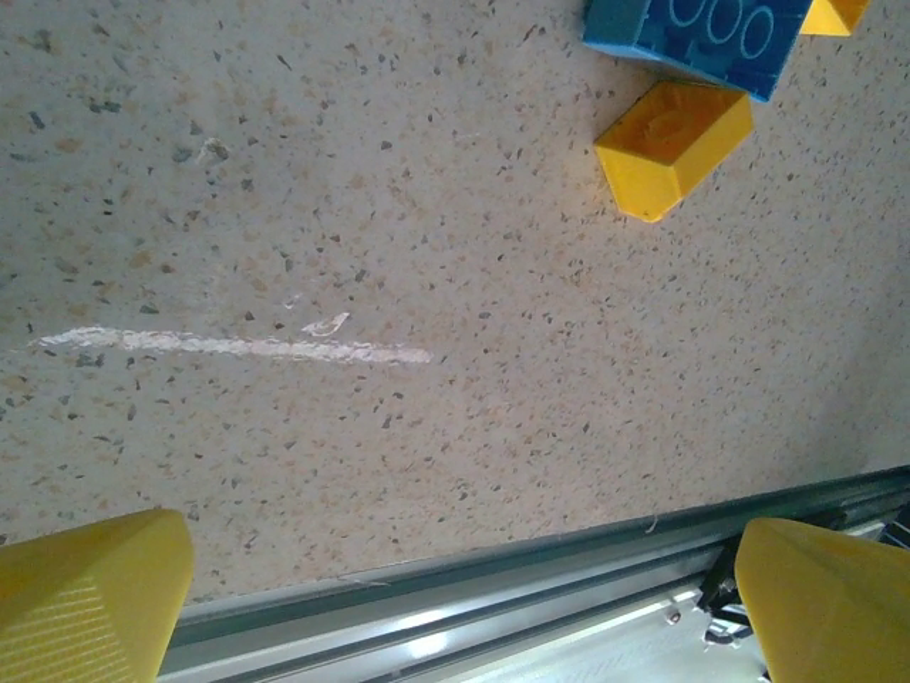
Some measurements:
Which direction, right or left, takes the gripper closer to the yellow lego at (674,135)?
Answer: Right
What lateral direction should the gripper take to approach the blue lego at (734,43)?
Answer: Right
